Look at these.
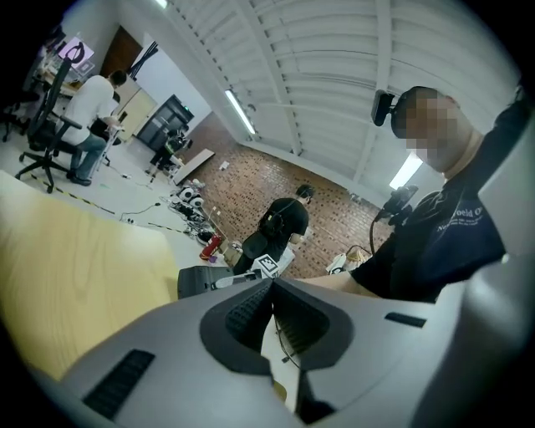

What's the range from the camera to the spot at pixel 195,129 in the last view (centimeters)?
632
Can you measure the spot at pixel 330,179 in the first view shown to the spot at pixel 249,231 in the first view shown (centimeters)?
205
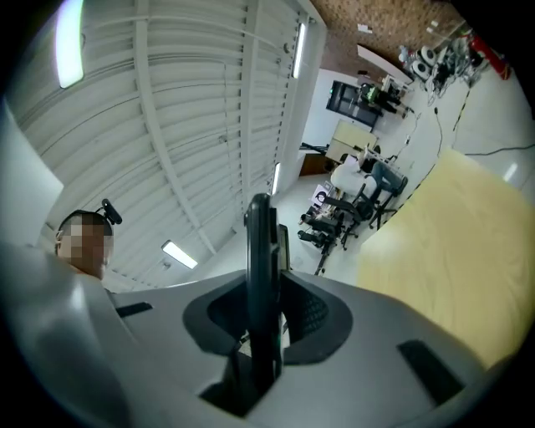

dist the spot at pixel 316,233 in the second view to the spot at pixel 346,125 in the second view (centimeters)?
454
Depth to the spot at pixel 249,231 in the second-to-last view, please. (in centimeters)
269
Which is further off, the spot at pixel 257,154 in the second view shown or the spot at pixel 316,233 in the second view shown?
spot at pixel 316,233 in the second view shown
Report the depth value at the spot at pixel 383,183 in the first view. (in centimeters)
191
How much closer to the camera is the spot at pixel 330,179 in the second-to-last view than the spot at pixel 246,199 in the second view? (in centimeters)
115
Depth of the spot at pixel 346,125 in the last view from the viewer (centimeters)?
410
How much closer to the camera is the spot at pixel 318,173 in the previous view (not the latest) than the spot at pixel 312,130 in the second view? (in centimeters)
433
